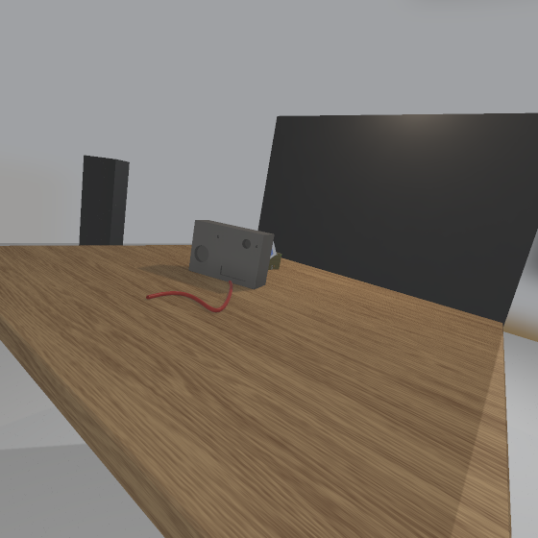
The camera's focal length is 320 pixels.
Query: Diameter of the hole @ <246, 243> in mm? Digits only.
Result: 19
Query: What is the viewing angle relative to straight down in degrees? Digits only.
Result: 78
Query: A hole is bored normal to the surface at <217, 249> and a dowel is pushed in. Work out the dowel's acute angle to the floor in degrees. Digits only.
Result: 0
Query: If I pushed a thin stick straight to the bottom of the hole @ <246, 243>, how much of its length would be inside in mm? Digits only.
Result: 13
